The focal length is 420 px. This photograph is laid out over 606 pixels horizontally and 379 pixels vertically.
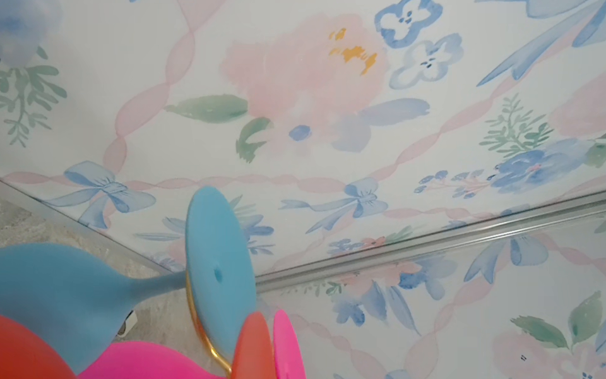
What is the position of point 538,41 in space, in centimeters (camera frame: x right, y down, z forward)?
(23.8, -14.2, 50.4)

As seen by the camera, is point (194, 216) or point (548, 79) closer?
point (194, 216)

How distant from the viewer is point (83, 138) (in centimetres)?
43.4

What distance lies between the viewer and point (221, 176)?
0.575 m

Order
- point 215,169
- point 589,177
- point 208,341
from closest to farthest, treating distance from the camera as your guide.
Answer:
point 208,341 < point 215,169 < point 589,177

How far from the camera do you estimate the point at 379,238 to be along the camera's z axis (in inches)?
36.20

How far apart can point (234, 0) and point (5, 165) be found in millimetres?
315

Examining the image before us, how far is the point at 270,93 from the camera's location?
1.508ft

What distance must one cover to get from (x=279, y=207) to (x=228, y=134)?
0.226 m

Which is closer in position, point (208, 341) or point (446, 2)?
point (208, 341)

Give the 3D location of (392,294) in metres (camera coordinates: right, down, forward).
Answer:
(0.179, 0.209, 0.933)

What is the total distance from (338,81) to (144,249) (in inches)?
17.51

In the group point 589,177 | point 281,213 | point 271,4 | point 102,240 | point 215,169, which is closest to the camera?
point 271,4

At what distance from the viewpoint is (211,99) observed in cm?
44.1

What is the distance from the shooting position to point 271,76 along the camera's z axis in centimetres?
43.7

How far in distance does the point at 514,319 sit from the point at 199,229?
2.747 feet

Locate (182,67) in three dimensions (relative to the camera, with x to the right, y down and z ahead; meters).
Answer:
(-0.116, -0.107, 0.392)

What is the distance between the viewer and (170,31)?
35.6 centimetres

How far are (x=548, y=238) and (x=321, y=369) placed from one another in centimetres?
50.2

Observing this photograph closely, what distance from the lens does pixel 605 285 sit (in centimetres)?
86.8

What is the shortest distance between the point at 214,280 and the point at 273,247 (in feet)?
2.155

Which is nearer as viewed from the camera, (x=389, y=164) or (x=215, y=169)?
(x=215, y=169)

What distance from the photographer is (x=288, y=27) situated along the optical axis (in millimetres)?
392
